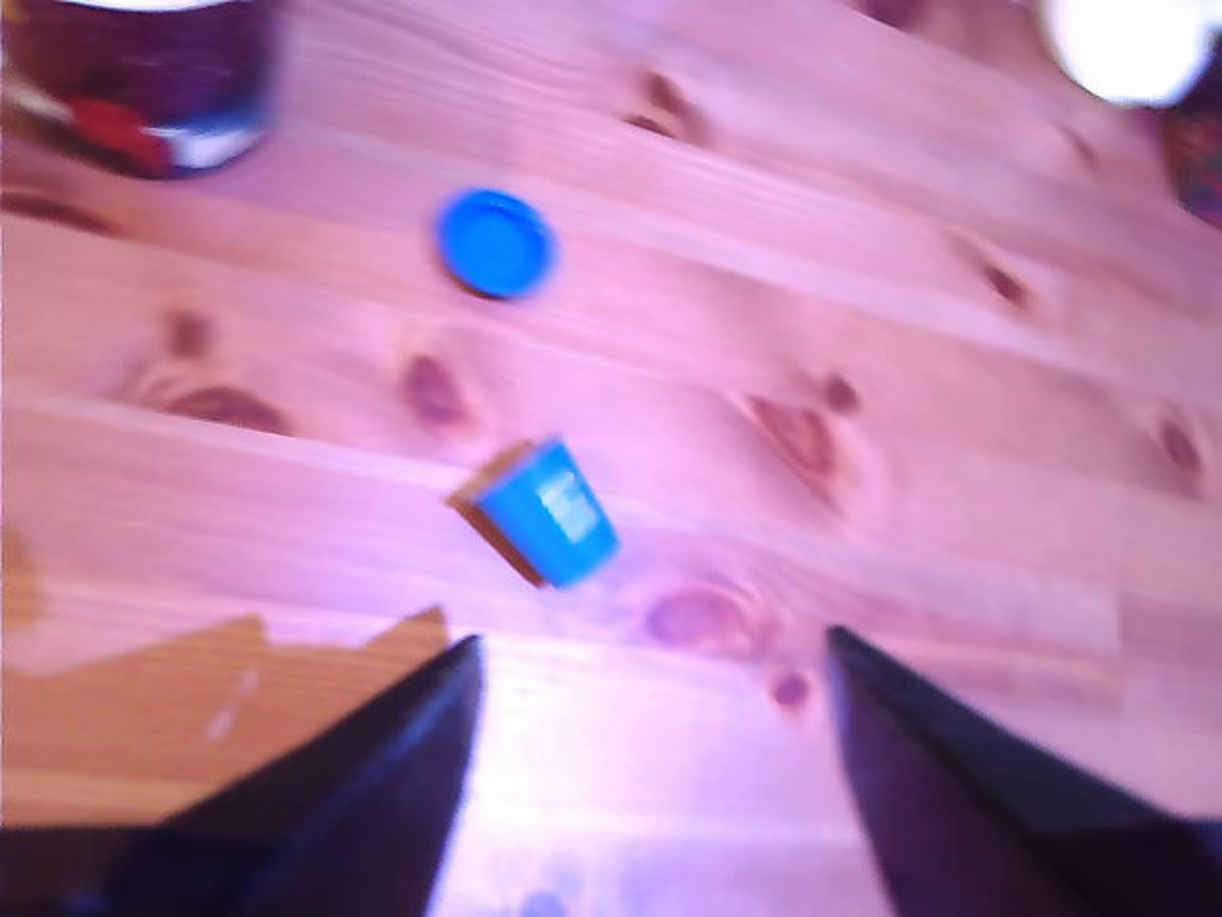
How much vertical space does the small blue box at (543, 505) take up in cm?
3.1 centimeters.
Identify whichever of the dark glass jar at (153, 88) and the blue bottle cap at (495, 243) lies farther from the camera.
The blue bottle cap.
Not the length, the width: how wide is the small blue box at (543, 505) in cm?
2.7 centimeters.
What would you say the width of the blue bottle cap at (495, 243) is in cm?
3.6 centimeters.
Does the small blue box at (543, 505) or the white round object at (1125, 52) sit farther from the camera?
The white round object.
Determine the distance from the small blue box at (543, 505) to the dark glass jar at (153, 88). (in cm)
13.8 centimeters.
